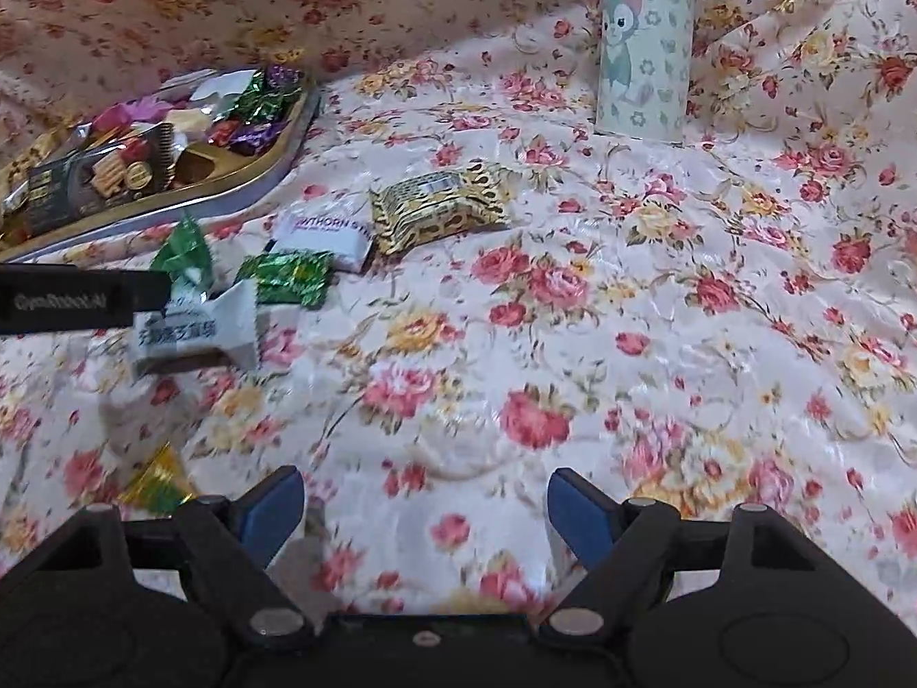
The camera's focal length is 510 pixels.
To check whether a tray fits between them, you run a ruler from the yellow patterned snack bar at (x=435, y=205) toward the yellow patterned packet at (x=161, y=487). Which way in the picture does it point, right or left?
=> left
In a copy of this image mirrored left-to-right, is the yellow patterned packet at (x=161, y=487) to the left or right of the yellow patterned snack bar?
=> right
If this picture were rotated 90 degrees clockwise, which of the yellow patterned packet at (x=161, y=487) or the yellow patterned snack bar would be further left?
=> the yellow patterned packet
